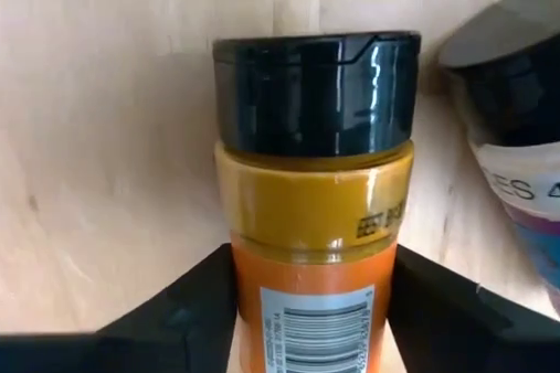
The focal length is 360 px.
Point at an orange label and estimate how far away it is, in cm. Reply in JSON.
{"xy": [313, 307], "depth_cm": 8.0}
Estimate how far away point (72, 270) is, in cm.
12.1
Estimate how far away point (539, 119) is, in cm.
7.1
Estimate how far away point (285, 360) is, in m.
0.09
